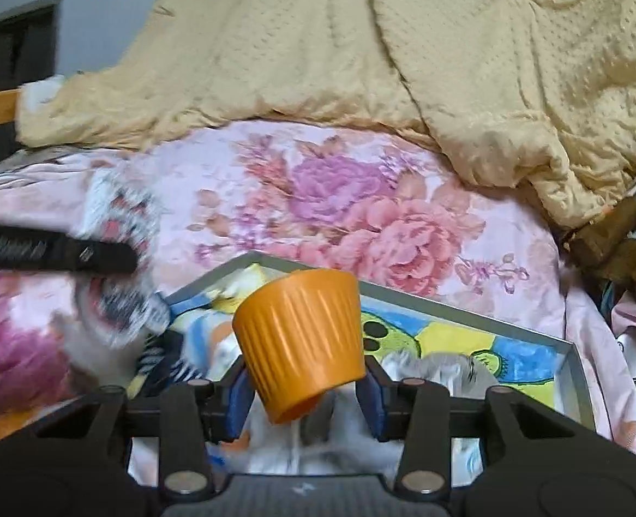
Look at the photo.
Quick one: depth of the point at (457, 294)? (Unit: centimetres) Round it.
44
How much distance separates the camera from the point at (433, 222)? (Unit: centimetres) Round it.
48
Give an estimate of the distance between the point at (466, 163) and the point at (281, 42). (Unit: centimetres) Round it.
40
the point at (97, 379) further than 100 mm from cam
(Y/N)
Y
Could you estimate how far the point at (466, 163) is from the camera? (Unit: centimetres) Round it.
49
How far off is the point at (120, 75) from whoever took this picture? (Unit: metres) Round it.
0.73
